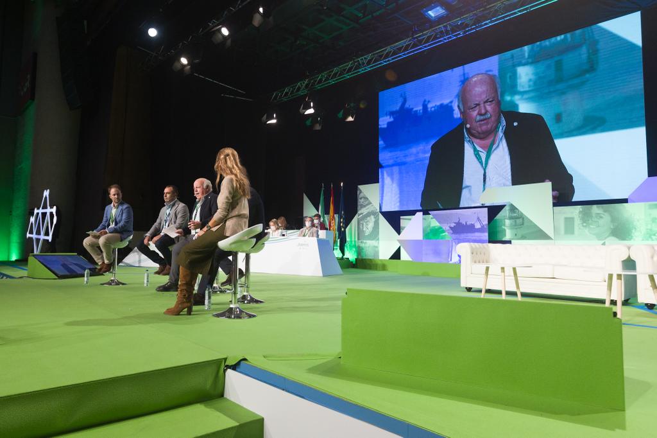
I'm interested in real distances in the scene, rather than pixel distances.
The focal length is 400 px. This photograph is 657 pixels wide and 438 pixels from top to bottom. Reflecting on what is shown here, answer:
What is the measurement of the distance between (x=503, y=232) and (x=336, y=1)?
5.23 m

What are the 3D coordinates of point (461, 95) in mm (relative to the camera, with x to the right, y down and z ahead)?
(2623, -2433, 7934)

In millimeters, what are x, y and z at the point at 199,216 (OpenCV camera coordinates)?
(-1293, -22, 4027)

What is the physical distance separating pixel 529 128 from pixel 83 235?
992 cm

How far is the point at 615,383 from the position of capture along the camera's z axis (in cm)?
133

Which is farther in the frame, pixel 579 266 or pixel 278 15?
pixel 278 15

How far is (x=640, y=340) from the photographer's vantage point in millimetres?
2648

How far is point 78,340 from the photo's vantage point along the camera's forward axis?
2123mm

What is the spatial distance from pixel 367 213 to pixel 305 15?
4.50 meters

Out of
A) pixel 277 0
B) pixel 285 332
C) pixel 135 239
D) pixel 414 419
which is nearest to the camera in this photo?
pixel 414 419

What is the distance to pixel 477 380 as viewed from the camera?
1.50 metres

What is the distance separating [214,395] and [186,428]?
0.32 m

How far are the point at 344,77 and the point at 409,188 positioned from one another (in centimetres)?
293

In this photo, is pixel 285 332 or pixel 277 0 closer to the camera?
pixel 285 332

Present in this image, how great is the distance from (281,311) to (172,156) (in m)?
7.54

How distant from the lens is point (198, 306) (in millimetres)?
3590

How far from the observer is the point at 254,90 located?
11.6 meters

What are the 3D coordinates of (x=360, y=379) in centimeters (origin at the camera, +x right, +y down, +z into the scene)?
(13, 64, 161)

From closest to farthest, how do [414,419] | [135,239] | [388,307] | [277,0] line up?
[414,419], [388,307], [277,0], [135,239]

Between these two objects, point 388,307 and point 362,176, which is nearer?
point 388,307

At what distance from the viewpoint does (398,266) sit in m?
8.83

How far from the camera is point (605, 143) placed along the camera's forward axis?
6.21 m

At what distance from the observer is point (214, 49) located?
25.2 ft
